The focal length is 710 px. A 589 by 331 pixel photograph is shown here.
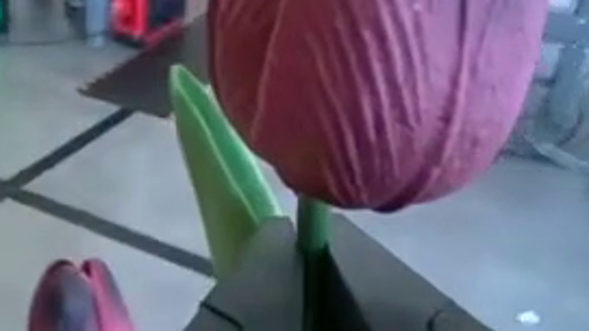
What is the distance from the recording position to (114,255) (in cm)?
203.3

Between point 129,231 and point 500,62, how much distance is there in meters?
2.132

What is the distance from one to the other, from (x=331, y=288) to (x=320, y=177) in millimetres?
14

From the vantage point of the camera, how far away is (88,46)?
333.1 cm

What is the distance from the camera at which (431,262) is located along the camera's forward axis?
7.019 feet

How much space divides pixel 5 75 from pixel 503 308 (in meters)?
2.218

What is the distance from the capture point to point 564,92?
114.15 inches

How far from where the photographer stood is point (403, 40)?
0.084m

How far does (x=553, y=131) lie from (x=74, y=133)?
189.2 cm

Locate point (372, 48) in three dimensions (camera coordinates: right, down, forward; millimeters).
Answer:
(9, -14, 84)

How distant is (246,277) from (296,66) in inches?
1.03

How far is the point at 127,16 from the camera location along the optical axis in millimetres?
3341

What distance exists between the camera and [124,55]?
10.833 feet

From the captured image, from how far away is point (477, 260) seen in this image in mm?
2161

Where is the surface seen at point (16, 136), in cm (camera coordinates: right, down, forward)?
(-104.0, -10.9, 253.5)

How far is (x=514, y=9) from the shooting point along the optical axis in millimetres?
87

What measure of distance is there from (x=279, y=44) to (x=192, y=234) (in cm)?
212.2

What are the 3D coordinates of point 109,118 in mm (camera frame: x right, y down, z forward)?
(-739, -187, 2744)
